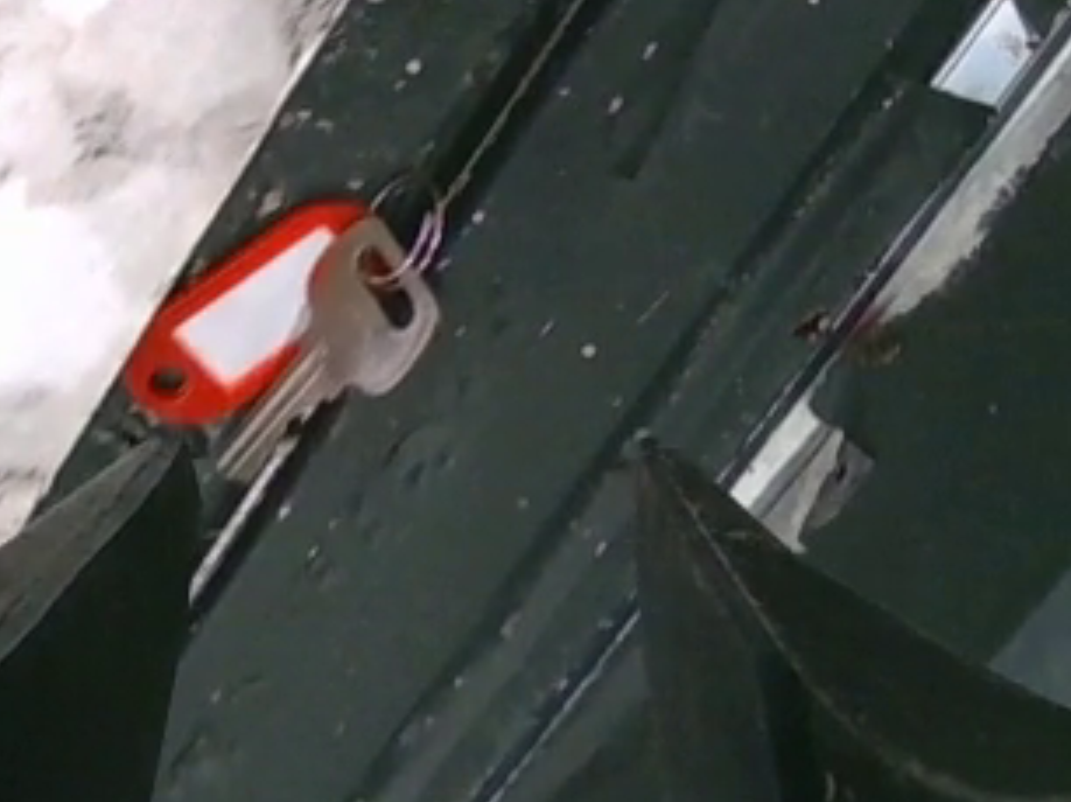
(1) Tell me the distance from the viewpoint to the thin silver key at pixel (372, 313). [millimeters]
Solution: 203 mm
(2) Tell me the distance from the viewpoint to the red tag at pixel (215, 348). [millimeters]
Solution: 205 mm
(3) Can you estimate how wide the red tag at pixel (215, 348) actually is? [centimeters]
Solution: 2 cm
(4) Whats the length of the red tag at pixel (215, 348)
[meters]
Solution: 0.05 m
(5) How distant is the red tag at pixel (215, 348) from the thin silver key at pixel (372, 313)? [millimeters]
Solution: 24 mm
